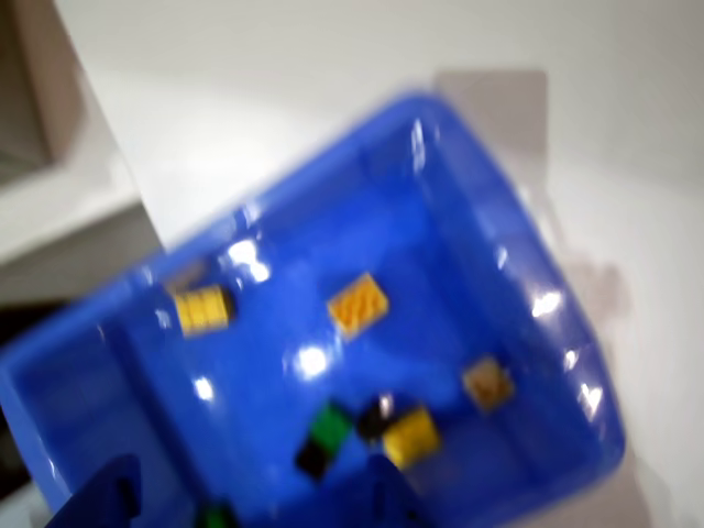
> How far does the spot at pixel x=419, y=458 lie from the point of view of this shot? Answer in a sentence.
I'd say 168 mm.
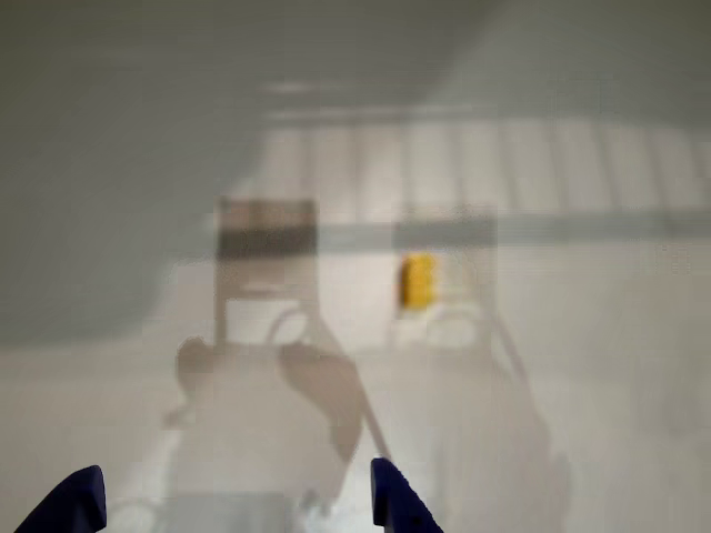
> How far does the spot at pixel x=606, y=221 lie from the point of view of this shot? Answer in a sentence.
I'd say 228 mm.
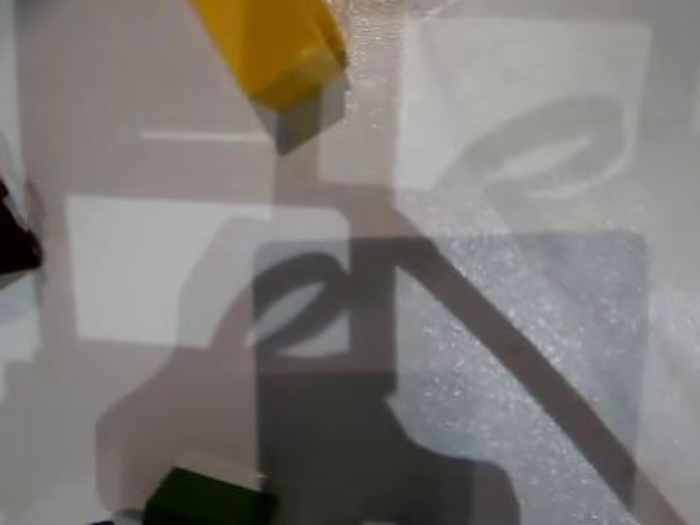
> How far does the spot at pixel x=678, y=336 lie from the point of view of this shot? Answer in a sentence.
I'd say 112 mm.
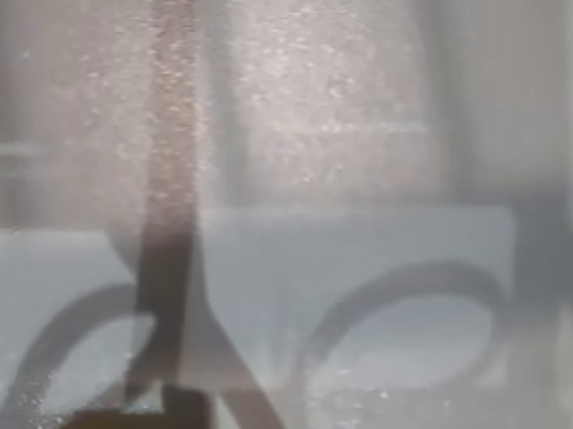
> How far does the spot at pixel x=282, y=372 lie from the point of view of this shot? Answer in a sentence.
I'd say 121 mm.
